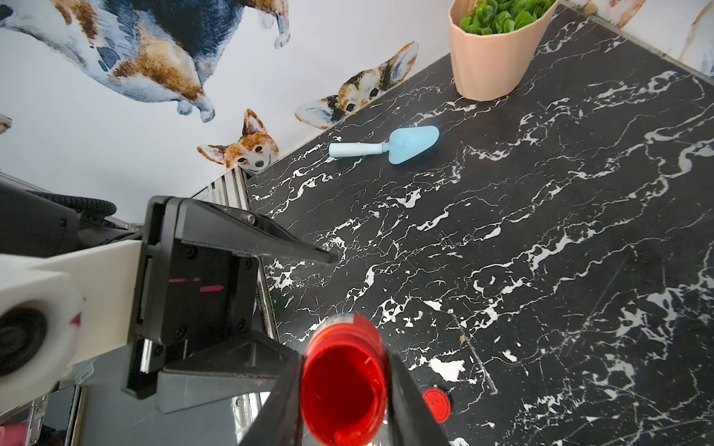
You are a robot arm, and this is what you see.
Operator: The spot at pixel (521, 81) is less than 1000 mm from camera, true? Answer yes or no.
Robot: yes
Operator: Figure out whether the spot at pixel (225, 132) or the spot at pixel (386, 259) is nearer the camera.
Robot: the spot at pixel (386, 259)
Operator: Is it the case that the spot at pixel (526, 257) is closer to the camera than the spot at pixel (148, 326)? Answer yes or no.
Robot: no
